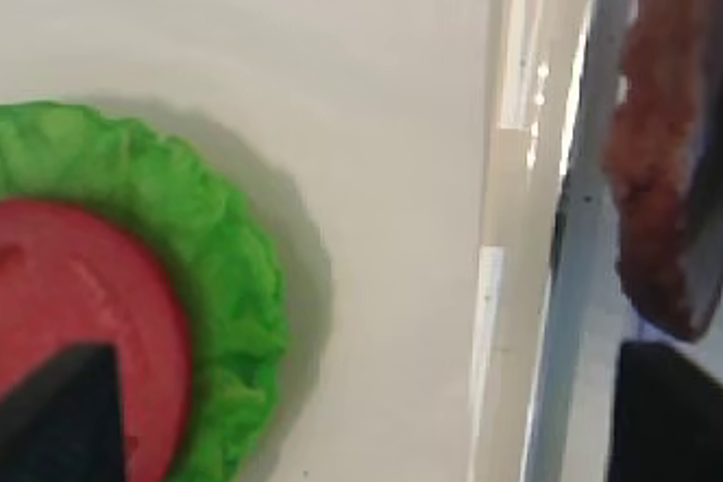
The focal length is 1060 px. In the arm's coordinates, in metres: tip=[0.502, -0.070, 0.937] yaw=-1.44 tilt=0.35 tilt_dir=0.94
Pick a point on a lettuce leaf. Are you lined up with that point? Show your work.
Lettuce leaf: at (59, 151)
Going straight down, the gripper lands at: (512, 212)
Error right in the picture ≈ -0.112 m
Error up in the picture ≈ 0.014 m
Picture right, in the arm's axes = (cos(yaw), sin(yaw)) = (cos(-1.44), sin(-1.44)) = (0.130, -0.991)
Picture up, in the arm's axes = (-sin(yaw), cos(yaw)) = (0.991, 0.130)
Move = error right * picture right + error up * picture up = -0.112 * (0.130, -0.991) + 0.014 * (0.991, 0.130) = (-0.001, 0.113) m
Goal = tip + move = (0.502, -0.070) + (-0.001, 0.113) = (0.501, 0.043) m
Distance to move = sqrt((-0.001)^2 + 0.113^2) = 0.113 m
Lined up (within 0.02 m)? 0.113 >= 0.02, so no
